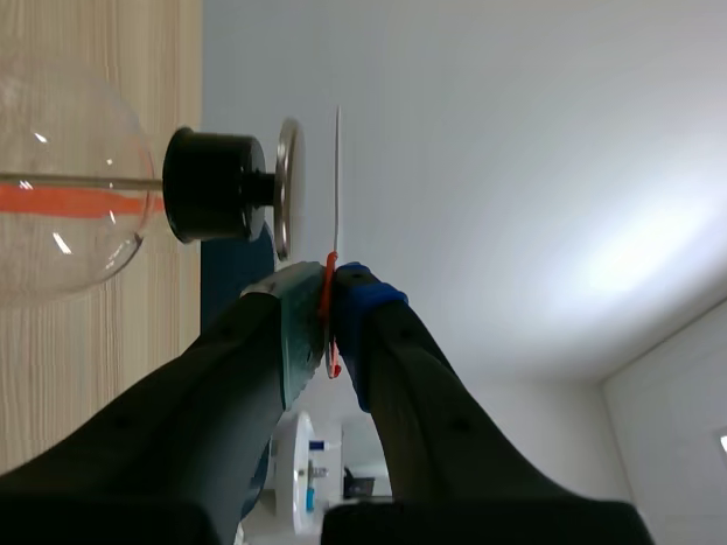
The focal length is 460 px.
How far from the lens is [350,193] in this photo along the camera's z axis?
4.330 ft

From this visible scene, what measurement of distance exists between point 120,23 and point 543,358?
8.071 ft

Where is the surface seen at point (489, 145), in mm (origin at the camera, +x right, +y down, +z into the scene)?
(326, -329, 1170)

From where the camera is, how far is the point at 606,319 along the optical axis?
2.014m

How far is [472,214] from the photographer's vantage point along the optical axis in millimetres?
1413

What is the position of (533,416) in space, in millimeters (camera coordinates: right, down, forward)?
(987, 832, 2618)

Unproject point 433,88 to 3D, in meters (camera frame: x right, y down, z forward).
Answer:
(0.158, -0.416, 1.021)

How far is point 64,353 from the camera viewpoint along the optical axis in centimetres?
27.5

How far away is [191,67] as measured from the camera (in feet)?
1.577

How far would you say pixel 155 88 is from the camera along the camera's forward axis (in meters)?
0.391

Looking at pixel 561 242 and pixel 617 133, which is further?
pixel 561 242

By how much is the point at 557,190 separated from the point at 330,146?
673mm

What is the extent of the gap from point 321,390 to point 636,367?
1.750 m

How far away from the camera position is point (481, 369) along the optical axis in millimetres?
2546

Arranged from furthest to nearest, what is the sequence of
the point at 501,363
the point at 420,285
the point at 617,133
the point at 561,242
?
the point at 501,363 → the point at 420,285 → the point at 561,242 → the point at 617,133

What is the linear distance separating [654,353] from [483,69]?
6.473 feet

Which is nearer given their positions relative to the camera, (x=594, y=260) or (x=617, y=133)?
(x=617, y=133)

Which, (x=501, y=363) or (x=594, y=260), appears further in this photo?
(x=501, y=363)

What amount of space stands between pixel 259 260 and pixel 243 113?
58.5 cm

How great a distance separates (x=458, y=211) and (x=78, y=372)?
123.2 centimetres

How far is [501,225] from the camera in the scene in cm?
146.2

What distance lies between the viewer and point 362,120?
1094 mm

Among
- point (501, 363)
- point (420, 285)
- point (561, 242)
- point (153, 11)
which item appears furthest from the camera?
point (501, 363)
